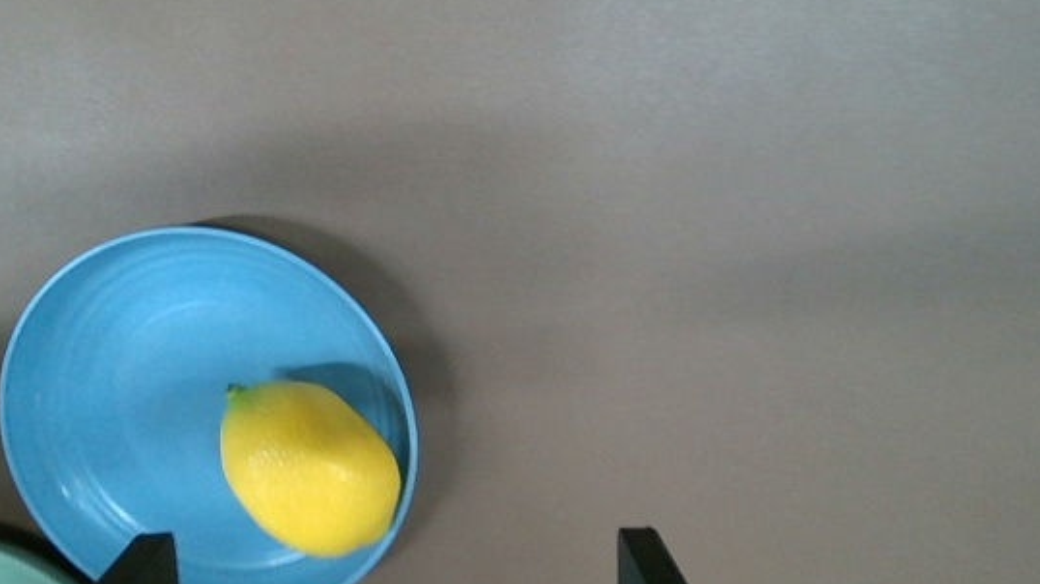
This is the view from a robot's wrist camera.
Between the blue plate located at (128, 347) and the lemon, the one lying at greater depth is the blue plate.
The lemon measures 7.2 cm across.
